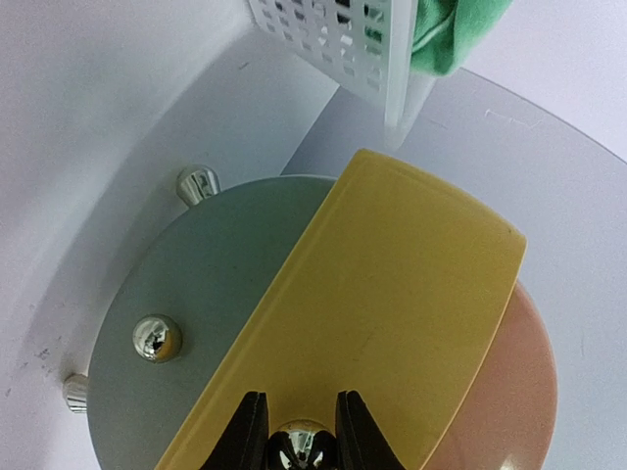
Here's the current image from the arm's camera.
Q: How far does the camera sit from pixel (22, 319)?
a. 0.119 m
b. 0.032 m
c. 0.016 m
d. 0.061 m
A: a.
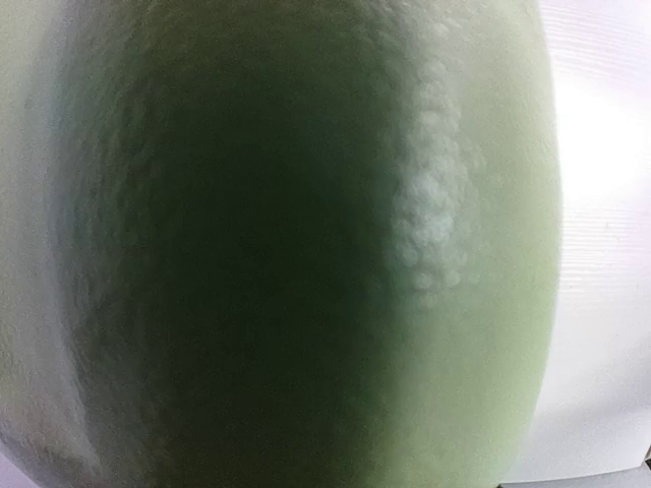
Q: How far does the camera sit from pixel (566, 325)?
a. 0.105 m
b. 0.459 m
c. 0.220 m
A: c.
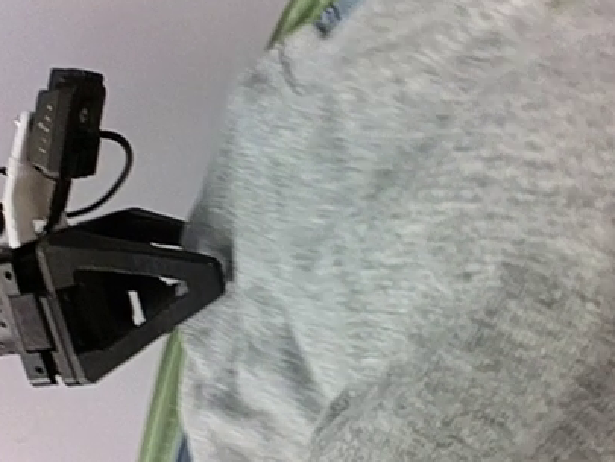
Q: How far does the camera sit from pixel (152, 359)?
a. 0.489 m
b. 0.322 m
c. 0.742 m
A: a.
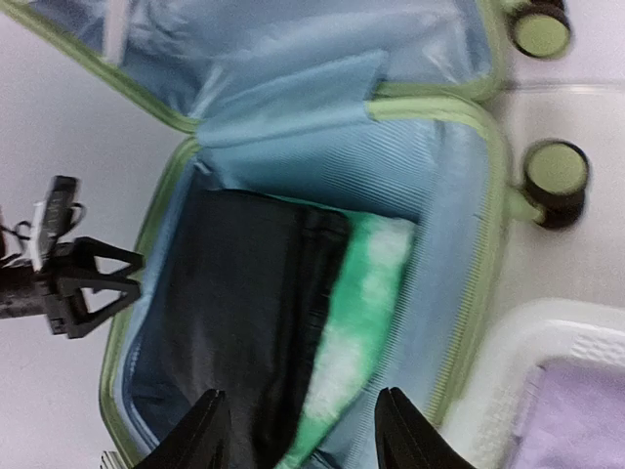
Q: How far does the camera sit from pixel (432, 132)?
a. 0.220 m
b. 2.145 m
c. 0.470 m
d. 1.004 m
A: a.
